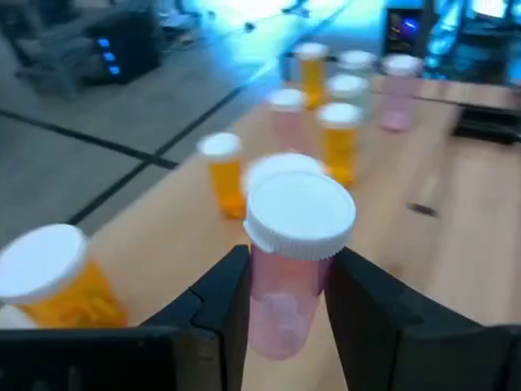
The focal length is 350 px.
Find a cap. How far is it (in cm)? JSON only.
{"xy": [288, 162], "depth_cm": 19.9}
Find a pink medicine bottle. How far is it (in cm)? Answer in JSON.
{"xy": [300, 206], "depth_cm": 9.1}
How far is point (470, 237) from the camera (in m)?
0.400
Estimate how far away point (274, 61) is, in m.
3.052
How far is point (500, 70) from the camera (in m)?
2.084
